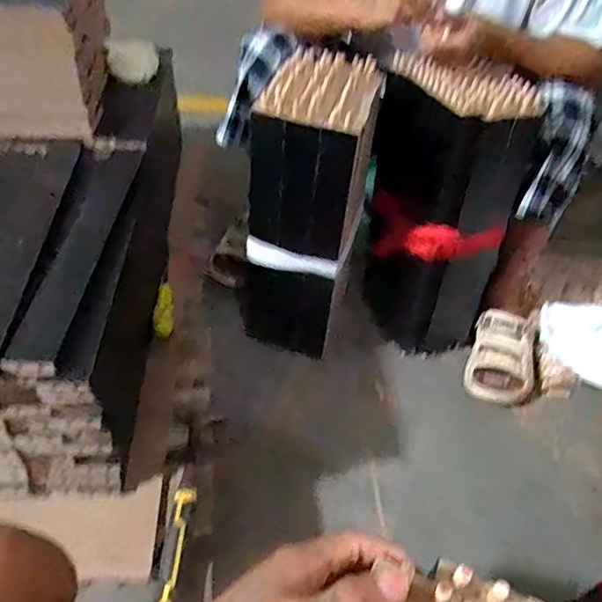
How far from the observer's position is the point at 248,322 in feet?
3.53

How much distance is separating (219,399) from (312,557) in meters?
0.77

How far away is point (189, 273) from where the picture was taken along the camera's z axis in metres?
1.02

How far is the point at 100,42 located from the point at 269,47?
1.143 feet

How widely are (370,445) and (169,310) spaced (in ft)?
1.37

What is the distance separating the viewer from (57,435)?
2.026 feet

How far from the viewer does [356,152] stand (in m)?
0.76

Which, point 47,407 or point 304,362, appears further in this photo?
point 304,362

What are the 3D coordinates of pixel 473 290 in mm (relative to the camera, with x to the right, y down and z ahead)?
(321, -19, 1035)

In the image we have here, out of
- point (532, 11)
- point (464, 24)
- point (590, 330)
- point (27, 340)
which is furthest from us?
point (590, 330)

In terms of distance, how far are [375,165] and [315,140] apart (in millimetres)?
300

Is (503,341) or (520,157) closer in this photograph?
(520,157)

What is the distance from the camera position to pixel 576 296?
46.25 inches

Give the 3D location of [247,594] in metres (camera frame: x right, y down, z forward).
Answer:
(-0.026, 0.146, 0.276)

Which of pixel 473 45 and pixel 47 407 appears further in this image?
pixel 473 45

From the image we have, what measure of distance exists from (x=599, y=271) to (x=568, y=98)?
491 mm

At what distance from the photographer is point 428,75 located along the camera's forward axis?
0.82 meters

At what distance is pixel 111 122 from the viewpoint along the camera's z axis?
1.09 metres

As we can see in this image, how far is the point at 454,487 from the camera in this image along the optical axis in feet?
2.86

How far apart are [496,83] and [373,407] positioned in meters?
0.57

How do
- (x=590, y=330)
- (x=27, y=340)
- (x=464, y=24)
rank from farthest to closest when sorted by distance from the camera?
(x=590, y=330) → (x=464, y=24) → (x=27, y=340)

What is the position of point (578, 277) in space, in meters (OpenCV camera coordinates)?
(0.589, -0.049, 1.178)

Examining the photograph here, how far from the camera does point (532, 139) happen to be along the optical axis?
843mm
